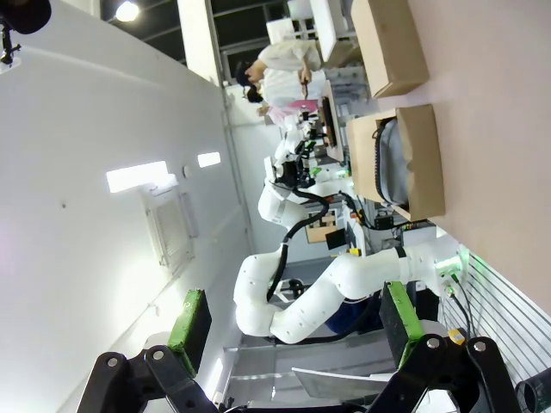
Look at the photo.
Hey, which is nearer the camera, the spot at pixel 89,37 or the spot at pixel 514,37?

the spot at pixel 514,37

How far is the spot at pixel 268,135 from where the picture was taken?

6.02m

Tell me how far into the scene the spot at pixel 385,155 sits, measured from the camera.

0.70m

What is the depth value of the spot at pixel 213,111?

5.18m

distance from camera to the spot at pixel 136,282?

2.30m

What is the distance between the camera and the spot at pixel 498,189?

0.40m

